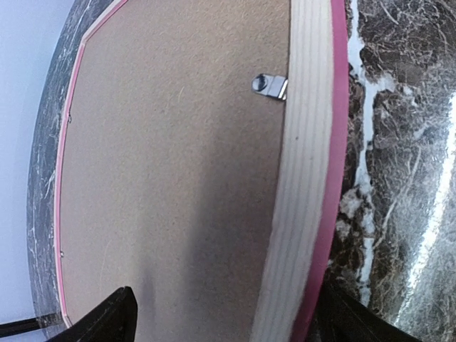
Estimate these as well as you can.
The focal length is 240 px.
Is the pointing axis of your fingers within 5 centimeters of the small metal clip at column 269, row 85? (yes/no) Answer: no
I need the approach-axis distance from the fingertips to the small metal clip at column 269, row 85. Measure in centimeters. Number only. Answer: 6.6
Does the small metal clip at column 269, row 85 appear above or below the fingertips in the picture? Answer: above
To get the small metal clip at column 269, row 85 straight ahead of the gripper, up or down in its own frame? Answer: up
